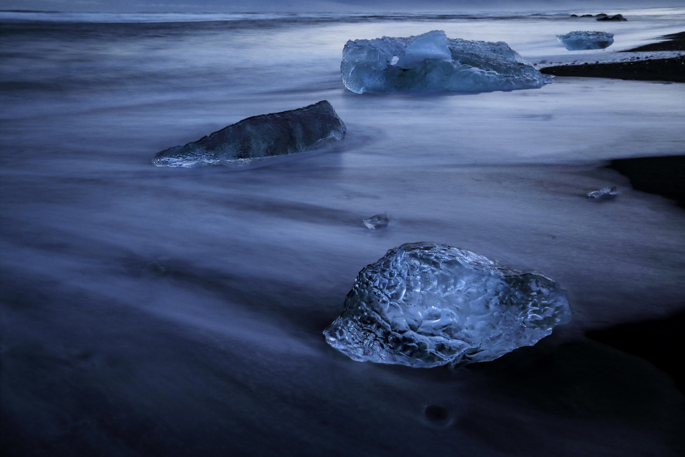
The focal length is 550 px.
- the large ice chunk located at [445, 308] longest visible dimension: 0.8 metres.
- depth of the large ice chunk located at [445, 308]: 1.9 metres.
